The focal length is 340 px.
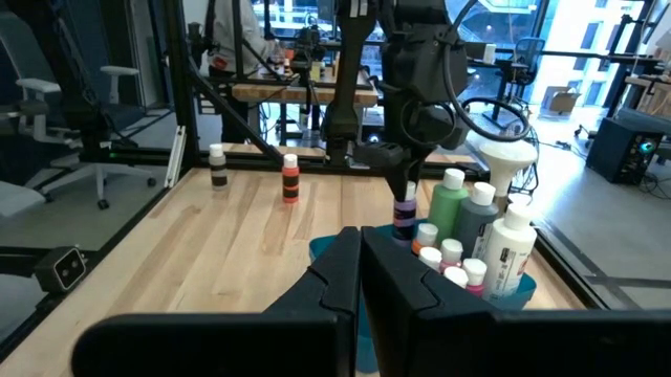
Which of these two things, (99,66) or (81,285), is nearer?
(81,285)

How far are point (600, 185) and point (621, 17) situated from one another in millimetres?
1524

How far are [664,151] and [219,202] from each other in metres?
3.37

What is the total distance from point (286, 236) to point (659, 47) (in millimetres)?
3785

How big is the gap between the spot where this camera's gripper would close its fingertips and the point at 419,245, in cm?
37.8

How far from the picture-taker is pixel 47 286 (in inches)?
17.21

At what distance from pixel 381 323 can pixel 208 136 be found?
110.1 centimetres

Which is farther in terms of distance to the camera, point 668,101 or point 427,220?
point 668,101

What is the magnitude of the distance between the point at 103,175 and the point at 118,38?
173.2cm

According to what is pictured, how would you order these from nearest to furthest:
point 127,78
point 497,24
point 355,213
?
point 355,213 < point 127,78 < point 497,24

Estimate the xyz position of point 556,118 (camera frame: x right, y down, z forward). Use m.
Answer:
(2.839, -0.874, 4.303)

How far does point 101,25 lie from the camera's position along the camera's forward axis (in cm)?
289.1

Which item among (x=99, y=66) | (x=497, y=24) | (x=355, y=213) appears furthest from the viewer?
(x=497, y=24)

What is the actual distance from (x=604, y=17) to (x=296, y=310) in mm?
5062

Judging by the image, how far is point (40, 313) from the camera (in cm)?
42.2

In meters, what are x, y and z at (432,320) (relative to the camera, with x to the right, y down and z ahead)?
(0.016, 0.022, 0.055)

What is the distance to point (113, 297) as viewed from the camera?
454 millimetres

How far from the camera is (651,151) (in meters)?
2.60

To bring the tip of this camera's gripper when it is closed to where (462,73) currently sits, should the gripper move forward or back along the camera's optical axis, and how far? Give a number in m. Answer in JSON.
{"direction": "forward", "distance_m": 0.256}

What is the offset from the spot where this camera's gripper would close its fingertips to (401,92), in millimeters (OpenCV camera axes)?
(69, -130, 292)

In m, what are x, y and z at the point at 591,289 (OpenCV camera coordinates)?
(0.381, 0.151, 0.497)

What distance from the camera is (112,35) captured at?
9.967 feet

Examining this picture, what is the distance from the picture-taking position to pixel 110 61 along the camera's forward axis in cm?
303.4

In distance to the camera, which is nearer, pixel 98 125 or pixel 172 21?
pixel 172 21

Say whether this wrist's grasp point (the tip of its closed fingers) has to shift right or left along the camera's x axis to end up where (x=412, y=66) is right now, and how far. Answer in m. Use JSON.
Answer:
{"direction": "right", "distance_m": 0.073}

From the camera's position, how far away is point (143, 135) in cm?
306.2

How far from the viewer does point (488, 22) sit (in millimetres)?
4095
